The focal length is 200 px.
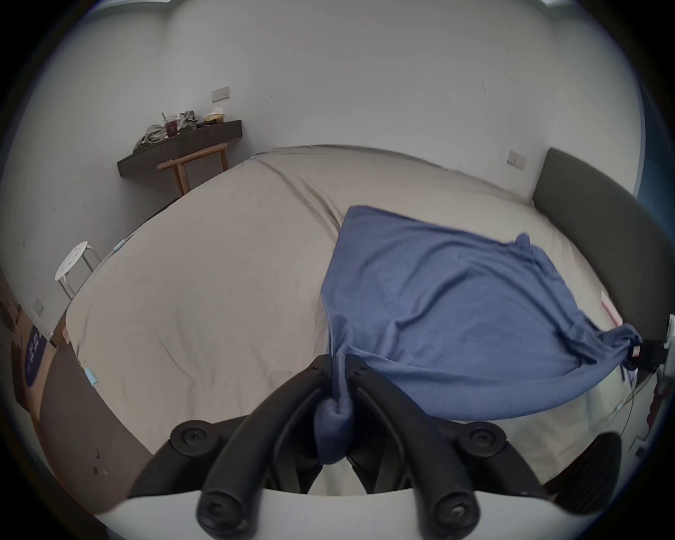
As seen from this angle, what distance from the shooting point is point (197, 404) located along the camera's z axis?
159mm

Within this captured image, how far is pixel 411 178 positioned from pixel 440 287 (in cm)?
63.7

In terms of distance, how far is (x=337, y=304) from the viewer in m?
0.276

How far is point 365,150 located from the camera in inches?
45.27

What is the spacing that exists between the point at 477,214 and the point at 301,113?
1.209 metres

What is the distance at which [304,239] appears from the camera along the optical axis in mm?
389

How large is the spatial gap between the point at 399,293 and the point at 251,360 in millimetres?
227

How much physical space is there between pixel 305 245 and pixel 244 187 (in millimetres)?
421

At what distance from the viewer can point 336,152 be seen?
3.455 feet

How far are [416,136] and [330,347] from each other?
1.349m

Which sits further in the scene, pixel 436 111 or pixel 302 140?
pixel 302 140

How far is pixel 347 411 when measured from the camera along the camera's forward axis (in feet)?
0.258

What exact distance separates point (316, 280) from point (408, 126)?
1.249 meters

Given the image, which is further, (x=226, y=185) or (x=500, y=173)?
(x=500, y=173)

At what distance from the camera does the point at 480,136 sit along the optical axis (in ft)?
2.959

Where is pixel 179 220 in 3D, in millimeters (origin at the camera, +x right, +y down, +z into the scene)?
(-462, -148, 454)

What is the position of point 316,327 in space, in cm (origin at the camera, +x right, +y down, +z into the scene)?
(-2.7, 7.3, 25.2)

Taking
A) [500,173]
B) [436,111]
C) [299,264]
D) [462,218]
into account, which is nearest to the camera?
[299,264]

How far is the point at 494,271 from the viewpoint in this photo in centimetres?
35.2

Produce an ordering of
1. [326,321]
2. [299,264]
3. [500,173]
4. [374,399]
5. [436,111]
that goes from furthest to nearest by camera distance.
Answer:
[500,173], [436,111], [299,264], [326,321], [374,399]

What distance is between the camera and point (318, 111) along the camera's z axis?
3.365 ft

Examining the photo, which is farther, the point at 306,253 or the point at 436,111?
the point at 436,111

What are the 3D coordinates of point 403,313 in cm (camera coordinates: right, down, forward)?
(9.2, 6.0, 27.0)
